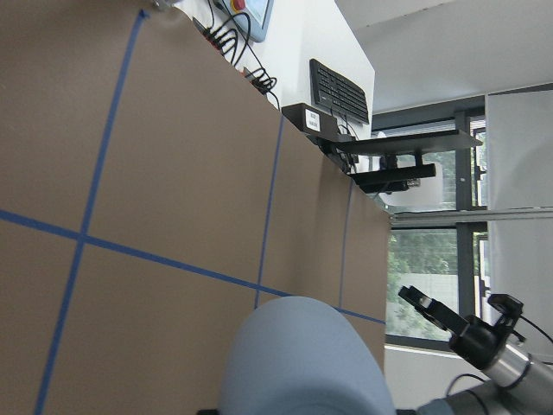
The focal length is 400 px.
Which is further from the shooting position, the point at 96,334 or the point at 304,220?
the point at 304,220

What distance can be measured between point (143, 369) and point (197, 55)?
48.5cm

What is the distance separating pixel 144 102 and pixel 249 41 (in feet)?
1.886

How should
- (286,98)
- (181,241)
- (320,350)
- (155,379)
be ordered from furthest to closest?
(286,98), (181,241), (155,379), (320,350)

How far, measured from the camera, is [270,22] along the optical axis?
3.778ft

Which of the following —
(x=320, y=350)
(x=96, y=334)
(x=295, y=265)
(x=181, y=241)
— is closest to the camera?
(x=320, y=350)

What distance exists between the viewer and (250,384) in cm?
15.1

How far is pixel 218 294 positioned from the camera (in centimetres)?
66.8

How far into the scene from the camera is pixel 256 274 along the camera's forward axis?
0.749m

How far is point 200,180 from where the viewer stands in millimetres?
659

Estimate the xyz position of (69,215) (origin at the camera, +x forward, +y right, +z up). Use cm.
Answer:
(47.1, -24.3, -0.8)

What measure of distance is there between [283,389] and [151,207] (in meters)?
0.474

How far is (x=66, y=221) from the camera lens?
18.38 inches

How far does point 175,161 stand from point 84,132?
150mm

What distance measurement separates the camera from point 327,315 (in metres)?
0.192

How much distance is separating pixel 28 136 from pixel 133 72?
17.9 cm

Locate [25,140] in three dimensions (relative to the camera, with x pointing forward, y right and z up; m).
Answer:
(0.438, -0.275, 0.075)

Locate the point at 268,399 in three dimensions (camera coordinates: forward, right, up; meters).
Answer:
(0.144, -0.003, -0.068)

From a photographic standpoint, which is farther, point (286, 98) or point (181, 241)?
point (286, 98)

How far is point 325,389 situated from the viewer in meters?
0.144

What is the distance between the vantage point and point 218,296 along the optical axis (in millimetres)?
668

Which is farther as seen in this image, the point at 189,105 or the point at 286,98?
the point at 286,98

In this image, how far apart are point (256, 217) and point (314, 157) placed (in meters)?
0.260
